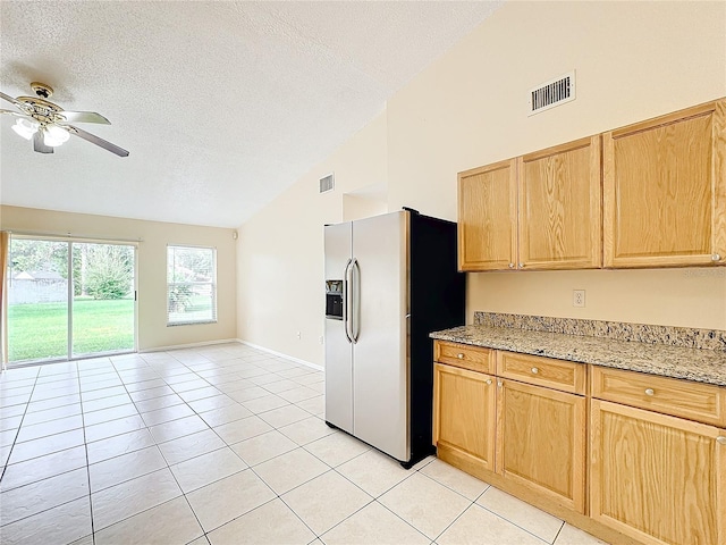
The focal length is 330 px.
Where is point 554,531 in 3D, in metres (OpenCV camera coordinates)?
(0.98, 1.33, 1.70)

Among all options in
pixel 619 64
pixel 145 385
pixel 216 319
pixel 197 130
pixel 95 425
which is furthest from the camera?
pixel 216 319

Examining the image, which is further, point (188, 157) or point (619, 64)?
point (188, 157)

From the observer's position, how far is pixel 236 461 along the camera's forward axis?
2375 mm

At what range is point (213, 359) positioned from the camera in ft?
18.0

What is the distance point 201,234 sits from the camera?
656 centimetres

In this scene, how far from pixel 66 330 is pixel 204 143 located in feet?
13.3

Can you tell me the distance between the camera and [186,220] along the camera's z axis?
6215 millimetres

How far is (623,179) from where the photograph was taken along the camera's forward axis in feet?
5.71

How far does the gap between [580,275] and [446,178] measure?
1.32 metres

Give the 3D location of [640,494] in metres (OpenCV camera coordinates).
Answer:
(1.24, 0.99, 1.47)

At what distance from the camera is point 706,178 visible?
1.51 meters

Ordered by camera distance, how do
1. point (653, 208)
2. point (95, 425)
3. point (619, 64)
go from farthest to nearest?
point (95, 425) > point (619, 64) > point (653, 208)

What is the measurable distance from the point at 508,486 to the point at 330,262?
2.01 m

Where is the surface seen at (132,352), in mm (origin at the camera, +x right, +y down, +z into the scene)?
(-4085, 1415, 5844)

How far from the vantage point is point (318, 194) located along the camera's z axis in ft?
15.4

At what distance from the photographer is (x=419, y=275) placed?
7.73 ft

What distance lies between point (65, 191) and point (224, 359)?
127 inches

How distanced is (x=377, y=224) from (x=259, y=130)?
2.14m

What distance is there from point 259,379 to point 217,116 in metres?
3.15

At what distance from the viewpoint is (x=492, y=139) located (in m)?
2.60

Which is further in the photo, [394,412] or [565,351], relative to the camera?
[394,412]

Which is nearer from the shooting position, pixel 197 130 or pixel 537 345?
pixel 537 345
